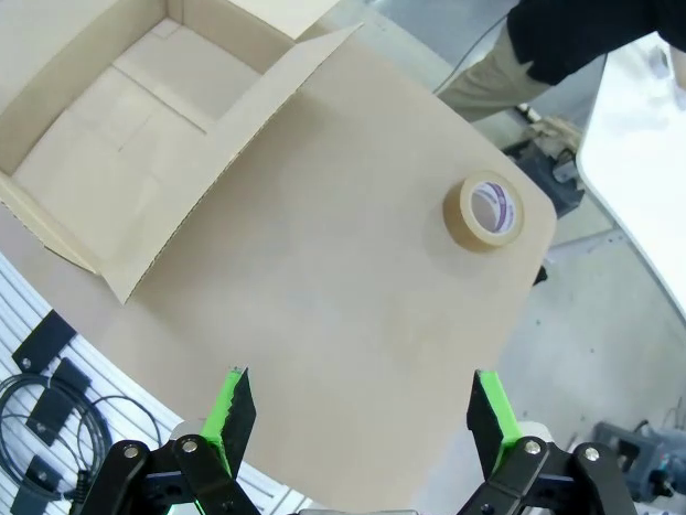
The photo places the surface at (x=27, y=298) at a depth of 20.5 inches.
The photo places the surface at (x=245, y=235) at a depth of 19.4 inches.
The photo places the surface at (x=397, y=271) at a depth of 21.1 inches.
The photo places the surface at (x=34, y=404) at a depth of 19.2 inches.
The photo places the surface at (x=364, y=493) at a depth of 18.5 inches.
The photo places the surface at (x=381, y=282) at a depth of 20.8 inches.
